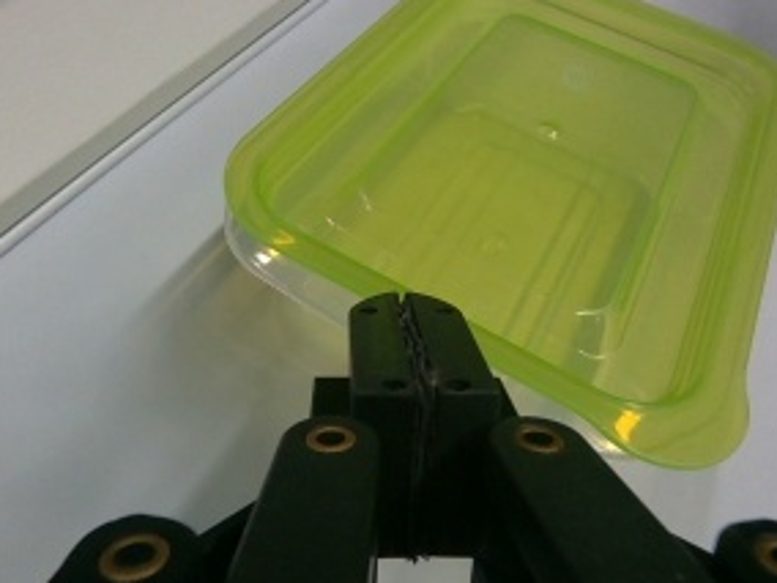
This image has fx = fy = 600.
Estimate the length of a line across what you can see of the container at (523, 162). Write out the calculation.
Physical size ≈ 14.9 cm
Edges: (316, 78), (761, 282)
Size in pixels = √((761 − 316)² + (282 − 78)²) = 490 px
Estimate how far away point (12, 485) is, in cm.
13.3
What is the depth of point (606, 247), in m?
0.193
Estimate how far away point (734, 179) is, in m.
0.209
